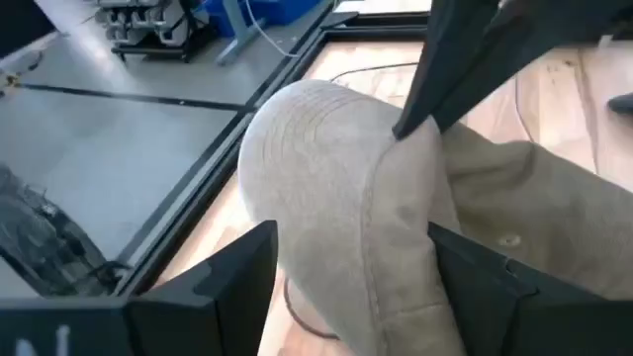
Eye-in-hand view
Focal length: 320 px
The depth at the surface at column 109, row 164 is 1.84 m.
For the surface at column 172, row 293 versus the surface at column 111, row 201, closer to the camera is the surface at column 172, row 293.
Looking at the surface at column 64, row 49 and the surface at column 111, row 158, the camera sits closer to the surface at column 111, row 158.
The surface at column 140, row 52 appears at a camera distance of 2.73 m.
In camera coordinates, the surface at column 186, row 56 has a depth of 2.63 m.
